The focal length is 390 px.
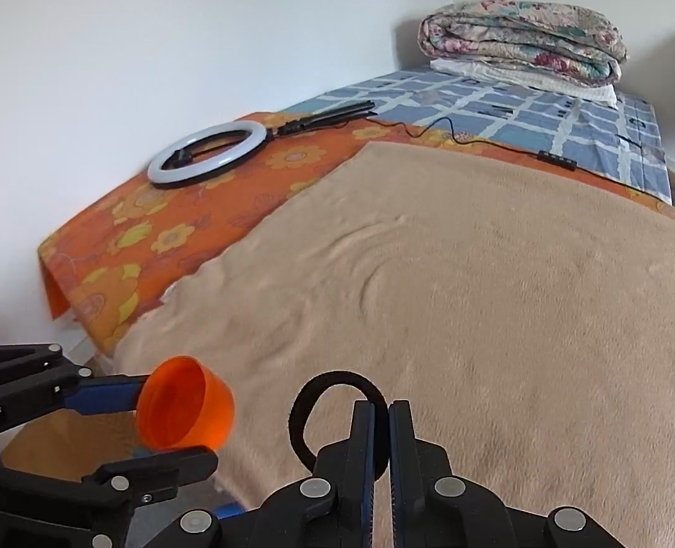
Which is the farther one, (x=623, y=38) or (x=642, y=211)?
(x=623, y=38)

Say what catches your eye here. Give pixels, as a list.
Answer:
- black hair tie (306, 405)

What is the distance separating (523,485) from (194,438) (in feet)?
0.641

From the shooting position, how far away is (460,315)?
12.20 inches

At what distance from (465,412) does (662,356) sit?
19.7 cm

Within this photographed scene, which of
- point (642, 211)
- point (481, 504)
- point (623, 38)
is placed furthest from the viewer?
point (623, 38)

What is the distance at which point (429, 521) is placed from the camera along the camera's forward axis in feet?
0.214

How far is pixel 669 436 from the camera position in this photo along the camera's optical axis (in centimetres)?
18.8

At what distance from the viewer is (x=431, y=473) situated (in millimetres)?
80

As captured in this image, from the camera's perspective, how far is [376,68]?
4.162 feet

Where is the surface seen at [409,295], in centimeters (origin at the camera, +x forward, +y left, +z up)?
(33.7, -6.3, -1.9)

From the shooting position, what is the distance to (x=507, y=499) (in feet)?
0.627

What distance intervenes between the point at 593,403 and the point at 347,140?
22.99 inches

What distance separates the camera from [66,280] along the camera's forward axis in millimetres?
484

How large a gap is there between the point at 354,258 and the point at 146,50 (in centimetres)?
70.3

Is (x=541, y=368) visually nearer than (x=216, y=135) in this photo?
Yes

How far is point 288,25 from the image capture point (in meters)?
0.912

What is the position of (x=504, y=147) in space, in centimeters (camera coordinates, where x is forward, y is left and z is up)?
(59.6, -27.9, 22.6)
